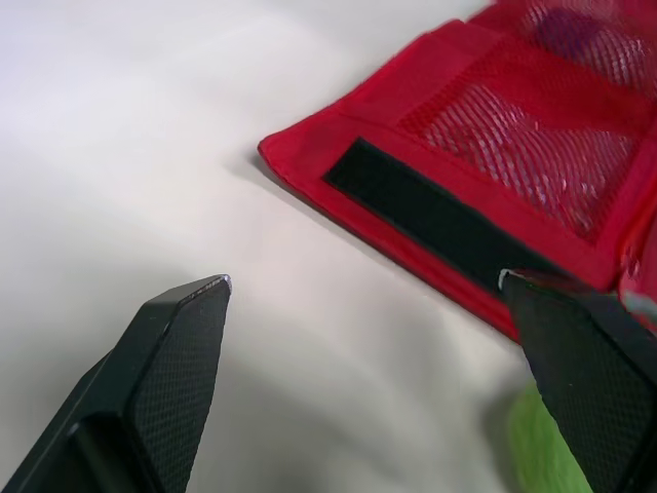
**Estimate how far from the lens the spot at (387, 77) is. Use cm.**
I'd say 18.9 cm.

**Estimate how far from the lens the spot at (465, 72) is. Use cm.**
I'd say 19.6 cm.

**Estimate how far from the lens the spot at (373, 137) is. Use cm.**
I'd say 16.1 cm.

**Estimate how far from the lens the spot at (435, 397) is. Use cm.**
I'd say 12.0 cm.

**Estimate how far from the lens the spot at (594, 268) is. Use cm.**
I'd say 13.7 cm.

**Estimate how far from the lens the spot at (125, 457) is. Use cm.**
I'd say 5.8 cm.

